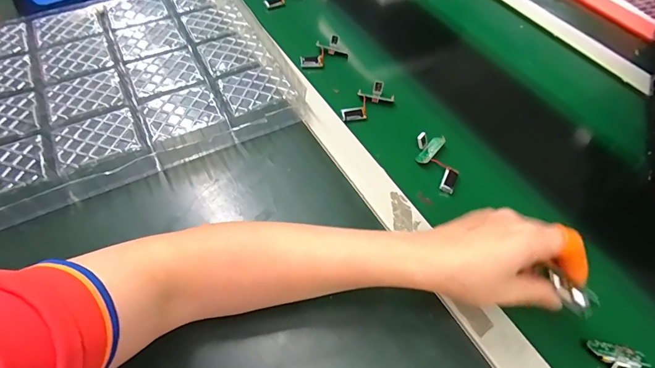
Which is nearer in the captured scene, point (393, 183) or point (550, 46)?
point (393, 183)

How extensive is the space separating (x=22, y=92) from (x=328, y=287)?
15.56 inches

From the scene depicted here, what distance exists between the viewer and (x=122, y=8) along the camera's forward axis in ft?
1.662

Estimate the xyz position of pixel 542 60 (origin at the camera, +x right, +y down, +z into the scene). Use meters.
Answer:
(0.426, -0.245, 0.745)

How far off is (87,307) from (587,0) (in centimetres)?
88.9

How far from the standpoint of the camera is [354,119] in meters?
0.470

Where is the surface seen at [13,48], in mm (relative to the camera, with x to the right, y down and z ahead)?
(-373, -161, 447)

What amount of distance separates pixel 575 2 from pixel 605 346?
654 mm

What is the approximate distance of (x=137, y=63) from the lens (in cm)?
44.7

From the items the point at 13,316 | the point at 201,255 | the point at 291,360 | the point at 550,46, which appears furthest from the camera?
the point at 550,46

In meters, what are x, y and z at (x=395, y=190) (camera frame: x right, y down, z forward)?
(0.074, 0.007, 0.409)

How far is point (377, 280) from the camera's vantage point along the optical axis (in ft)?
0.921

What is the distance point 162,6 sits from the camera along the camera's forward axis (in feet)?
1.676

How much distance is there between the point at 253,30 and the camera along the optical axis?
1.625ft

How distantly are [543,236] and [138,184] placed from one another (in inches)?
15.00

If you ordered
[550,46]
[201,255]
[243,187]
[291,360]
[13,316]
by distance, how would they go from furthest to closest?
[550,46], [243,187], [291,360], [201,255], [13,316]

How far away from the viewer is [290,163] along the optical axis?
1.374ft

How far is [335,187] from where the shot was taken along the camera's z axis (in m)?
0.396

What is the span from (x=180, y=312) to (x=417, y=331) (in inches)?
7.71

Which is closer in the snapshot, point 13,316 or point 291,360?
point 13,316

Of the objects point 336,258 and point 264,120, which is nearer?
point 336,258

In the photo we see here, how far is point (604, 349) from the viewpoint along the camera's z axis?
12.72 inches

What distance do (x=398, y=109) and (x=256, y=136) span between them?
18.9 centimetres
